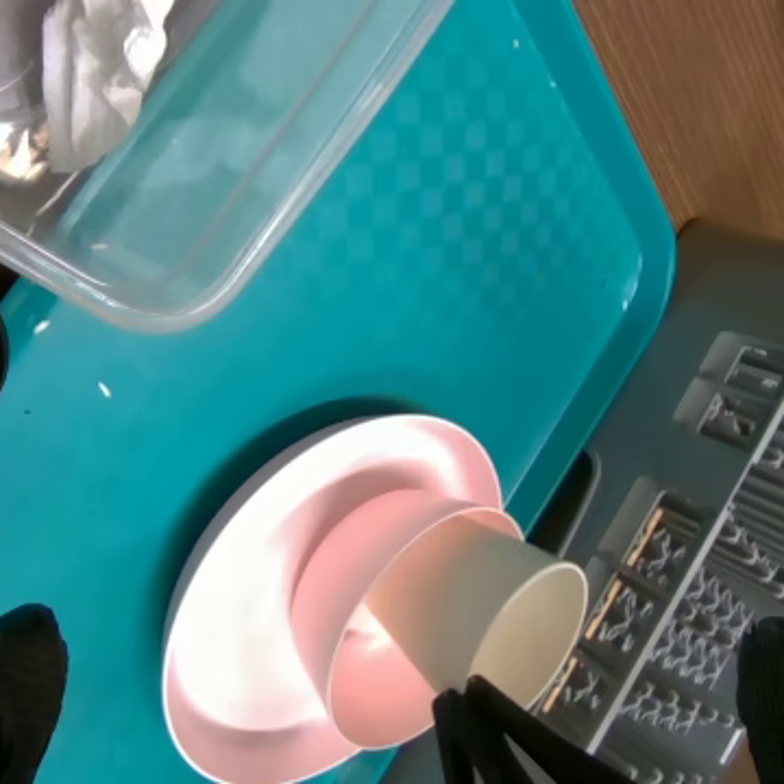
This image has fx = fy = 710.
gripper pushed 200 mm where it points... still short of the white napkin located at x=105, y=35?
no

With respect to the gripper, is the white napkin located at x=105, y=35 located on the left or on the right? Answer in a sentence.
Aligning the TCP with the white napkin located at x=105, y=35 requires a shift to the left.

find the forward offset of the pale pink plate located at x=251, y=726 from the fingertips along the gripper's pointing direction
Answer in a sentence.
Looking down the gripper's axis, the fingertips are behind the pale pink plate located at x=251, y=726 by 15.4 cm.

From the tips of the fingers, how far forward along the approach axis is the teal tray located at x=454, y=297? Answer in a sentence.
The gripper's remaining advance to be level with the teal tray located at x=454, y=297 is 24.4 cm.

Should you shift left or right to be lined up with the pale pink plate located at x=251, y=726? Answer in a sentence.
To line up with the pale pink plate located at x=251, y=726, the gripper must shift left.

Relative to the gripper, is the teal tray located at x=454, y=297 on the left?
no

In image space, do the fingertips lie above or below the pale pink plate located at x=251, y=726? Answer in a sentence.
In the photo, the fingertips are above the pale pink plate located at x=251, y=726.

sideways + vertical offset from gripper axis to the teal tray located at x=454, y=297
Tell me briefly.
Move 2.3 cm right and 3.3 cm down.

